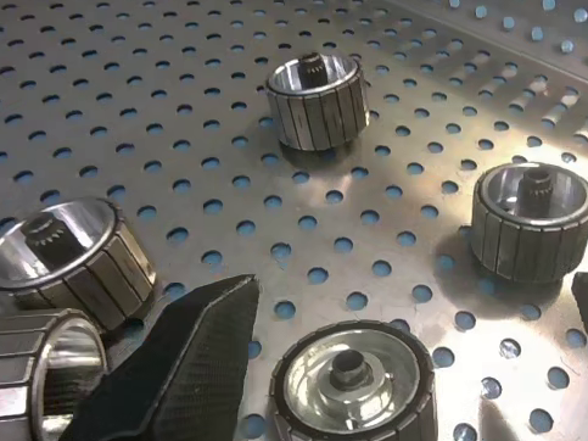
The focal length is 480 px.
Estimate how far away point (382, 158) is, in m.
0.19
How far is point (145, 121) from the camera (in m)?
0.19
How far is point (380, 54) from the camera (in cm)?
23.3
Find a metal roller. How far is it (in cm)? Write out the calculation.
Location: (74, 256)
Edges: (32, 215), (99, 328)
Span in pixels = √((99 − 32)² + (328 − 215)²) = 131 px
Physical span ≈ 3.5 cm
Distance = focal length × physical span ÷ span in pixels = 480 × 3.5 ÷ 131 = 12.8 cm
